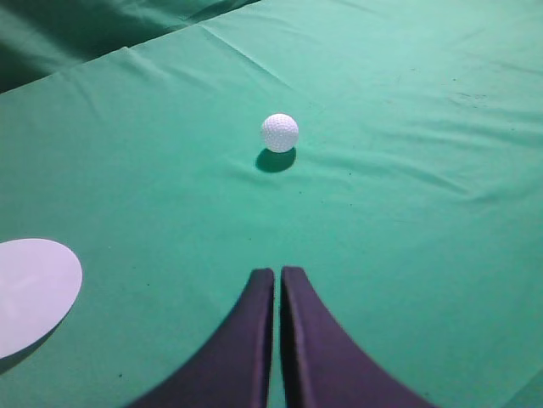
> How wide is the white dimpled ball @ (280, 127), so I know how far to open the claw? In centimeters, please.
3.6 centimeters
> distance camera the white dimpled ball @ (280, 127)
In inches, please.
16.2 inches
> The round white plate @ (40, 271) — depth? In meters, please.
0.354 meters
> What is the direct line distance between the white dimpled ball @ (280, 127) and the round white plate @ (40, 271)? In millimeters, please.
247 millimeters
